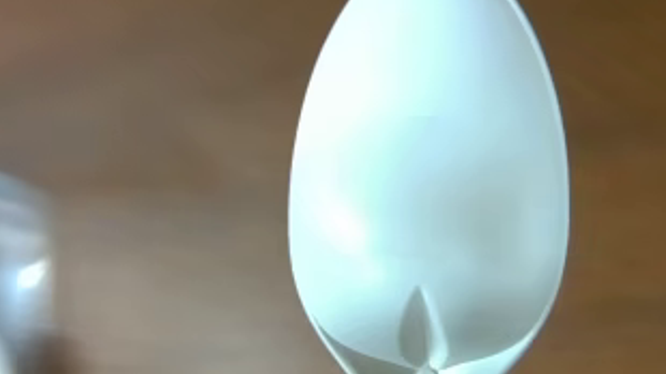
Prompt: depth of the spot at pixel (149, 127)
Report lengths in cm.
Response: About 31 centimeters.

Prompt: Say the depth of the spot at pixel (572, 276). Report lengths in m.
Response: Its depth is about 0.21 meters.

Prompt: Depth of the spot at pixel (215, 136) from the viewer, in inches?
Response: It's roughly 11 inches from the lens.

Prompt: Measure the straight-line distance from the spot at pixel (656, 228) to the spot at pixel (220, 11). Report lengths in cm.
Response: roughly 19 centimeters

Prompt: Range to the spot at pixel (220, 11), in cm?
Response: About 30 centimeters from the camera.

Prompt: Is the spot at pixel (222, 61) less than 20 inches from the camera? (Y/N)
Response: Y

